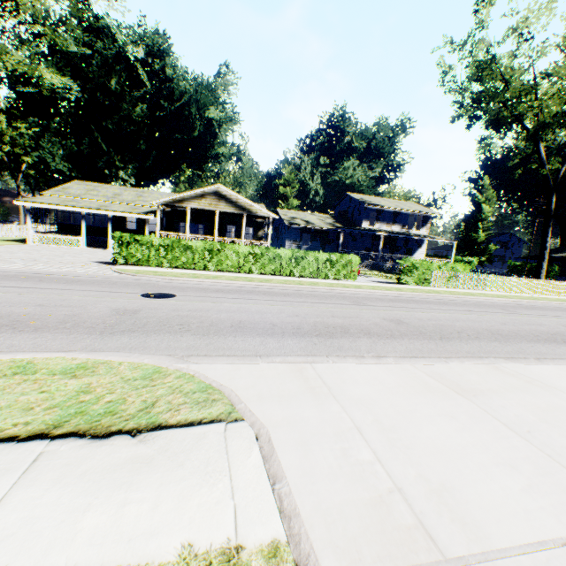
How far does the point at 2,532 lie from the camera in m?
1.88

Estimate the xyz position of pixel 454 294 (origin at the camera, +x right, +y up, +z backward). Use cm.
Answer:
(1024, -71, -1694)

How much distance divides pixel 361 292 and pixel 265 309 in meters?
7.62

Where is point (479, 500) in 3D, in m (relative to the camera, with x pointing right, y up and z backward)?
(1.81, -2.01, -2.61)

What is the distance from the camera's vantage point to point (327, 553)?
2041 millimetres

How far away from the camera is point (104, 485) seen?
2.30 m

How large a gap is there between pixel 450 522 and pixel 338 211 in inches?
1781

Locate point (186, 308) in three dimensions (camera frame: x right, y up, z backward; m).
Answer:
(-2.85, -0.74, -8.32)

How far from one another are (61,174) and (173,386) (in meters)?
65.4

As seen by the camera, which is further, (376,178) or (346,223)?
(376,178)

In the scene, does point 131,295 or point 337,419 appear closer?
point 337,419

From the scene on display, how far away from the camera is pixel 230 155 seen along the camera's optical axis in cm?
5328

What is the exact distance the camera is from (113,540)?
6.25 feet

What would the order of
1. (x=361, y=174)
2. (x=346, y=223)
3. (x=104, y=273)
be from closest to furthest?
1. (x=104, y=273)
2. (x=346, y=223)
3. (x=361, y=174)

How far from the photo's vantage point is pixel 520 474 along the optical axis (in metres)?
2.98

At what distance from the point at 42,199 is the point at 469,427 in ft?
105

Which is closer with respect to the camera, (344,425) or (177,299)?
(344,425)

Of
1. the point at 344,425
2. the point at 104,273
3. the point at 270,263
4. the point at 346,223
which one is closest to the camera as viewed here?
the point at 344,425

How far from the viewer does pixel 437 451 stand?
318 cm

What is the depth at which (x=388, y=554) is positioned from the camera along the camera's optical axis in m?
2.07

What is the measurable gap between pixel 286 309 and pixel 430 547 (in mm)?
7319

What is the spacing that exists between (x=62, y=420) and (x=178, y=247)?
15025 millimetres

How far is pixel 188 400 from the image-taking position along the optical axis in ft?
11.8
